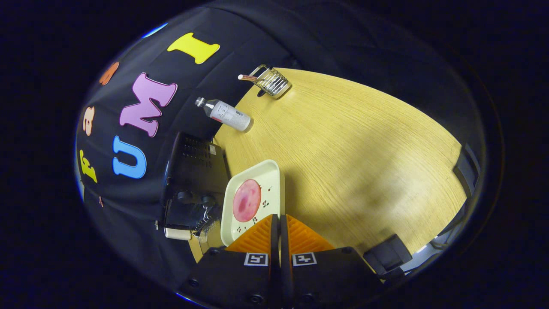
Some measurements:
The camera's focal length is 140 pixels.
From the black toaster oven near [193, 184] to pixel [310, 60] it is 92 centimetres.
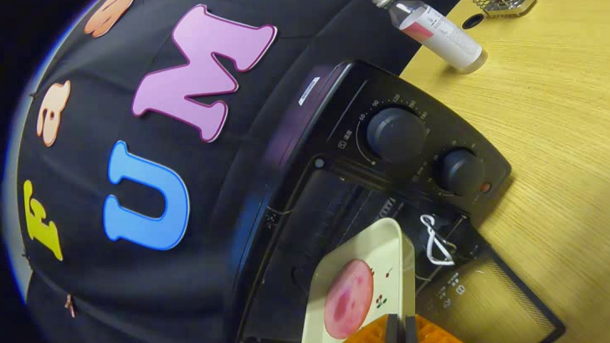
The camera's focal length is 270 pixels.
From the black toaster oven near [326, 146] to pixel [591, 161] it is 22 centimetres.
